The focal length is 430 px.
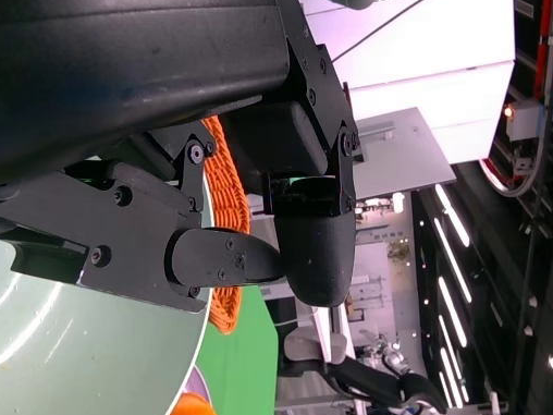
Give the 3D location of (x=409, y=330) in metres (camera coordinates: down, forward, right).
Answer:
(1.681, 5.786, 1.824)

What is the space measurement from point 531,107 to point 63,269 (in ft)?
15.849

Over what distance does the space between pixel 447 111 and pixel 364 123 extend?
722mm

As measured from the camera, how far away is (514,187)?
4742mm

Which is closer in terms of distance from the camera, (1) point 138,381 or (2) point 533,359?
(1) point 138,381

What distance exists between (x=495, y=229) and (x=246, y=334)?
4896mm

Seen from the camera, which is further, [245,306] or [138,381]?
[245,306]

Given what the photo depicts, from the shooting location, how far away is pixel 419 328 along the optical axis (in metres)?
5.770

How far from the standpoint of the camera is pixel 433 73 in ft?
6.324

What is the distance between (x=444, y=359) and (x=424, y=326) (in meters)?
0.509

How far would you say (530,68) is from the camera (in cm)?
419.0

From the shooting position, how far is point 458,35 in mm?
1837

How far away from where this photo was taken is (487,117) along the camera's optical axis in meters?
2.134

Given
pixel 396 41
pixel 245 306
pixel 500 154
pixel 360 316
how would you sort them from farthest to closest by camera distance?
pixel 360 316, pixel 500 154, pixel 396 41, pixel 245 306

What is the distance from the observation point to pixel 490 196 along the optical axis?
16.510 ft

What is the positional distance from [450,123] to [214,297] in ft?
6.878

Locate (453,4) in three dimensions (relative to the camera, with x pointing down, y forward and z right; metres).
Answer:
(-0.876, 1.777, 0.765)

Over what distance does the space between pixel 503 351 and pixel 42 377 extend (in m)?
6.505

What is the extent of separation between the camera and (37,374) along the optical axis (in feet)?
0.782

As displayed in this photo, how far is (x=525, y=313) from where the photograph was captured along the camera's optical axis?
472.0 centimetres

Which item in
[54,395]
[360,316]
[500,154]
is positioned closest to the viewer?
[54,395]

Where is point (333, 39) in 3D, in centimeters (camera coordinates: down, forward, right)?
(-76.8, 192.5, 26.2)

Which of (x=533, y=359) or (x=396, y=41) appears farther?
(x=533, y=359)
